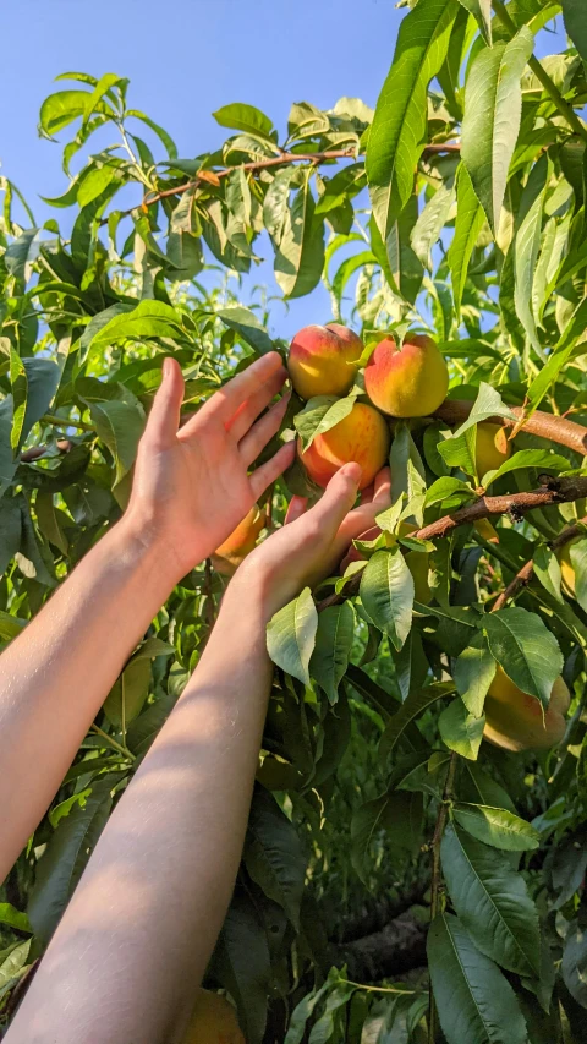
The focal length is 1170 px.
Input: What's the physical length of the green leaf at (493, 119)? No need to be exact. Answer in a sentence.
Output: It measures roughly 5 inches.
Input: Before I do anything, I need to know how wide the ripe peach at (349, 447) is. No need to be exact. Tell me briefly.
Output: Just about 3 inches.
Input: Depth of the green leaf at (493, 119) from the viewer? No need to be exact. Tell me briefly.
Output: Approximately 26 inches.
